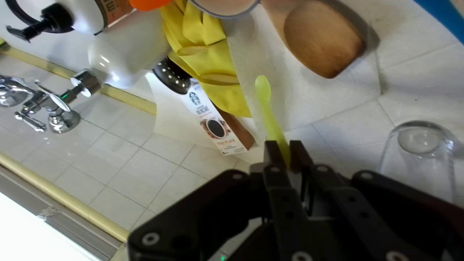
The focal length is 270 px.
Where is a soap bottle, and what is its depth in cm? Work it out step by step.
Pixel: (129, 47)
Opposite edges: (75, 86), (162, 29)
Apparent span = √((162 - 75)² + (86 - 29)²) = 104 px
Physical span ≈ 13.5 cm
Depth = focal length × physical span / apparent span = 270 × 13.5 / 104 = 35.0 cm
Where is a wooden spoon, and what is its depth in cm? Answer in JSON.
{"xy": [323, 40], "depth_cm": 28.7}
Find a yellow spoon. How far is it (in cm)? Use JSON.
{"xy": [276, 136], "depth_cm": 17.8}
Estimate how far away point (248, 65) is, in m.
0.341
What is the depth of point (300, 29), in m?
0.288
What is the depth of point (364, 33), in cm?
28.4
